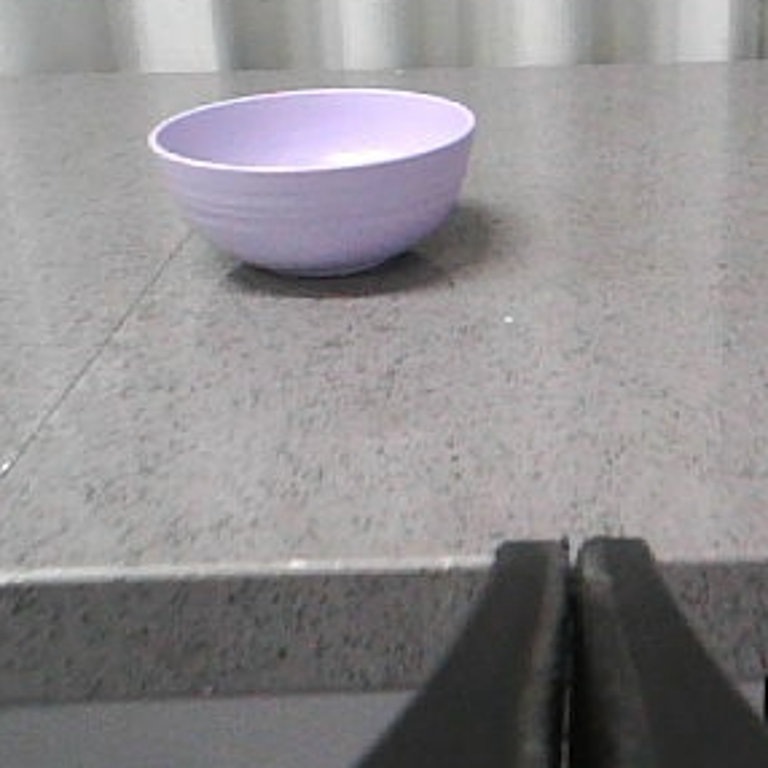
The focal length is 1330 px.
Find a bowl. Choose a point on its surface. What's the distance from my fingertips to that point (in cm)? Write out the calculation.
Where the fingertips would meet: pixel (577, 637), depth: about 12.0 cm
Bowl: pixel (304, 183), depth: about 49.7 cm
Forward = object depth - fingertip depth = 49.7 - 12.0 = 37.7 cm
Right of the fingertips: about -10.1 cm
Down from the fingertips: about -7.5 cm
Total distance = sqrt(forward^2 + right^2 + down^2) = sqrt(37.7^2 + (-10.1)^2 + (-7.5)^2) = 39.7 cm
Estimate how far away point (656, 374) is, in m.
0.457
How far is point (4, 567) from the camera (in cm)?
35.6
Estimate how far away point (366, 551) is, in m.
0.358
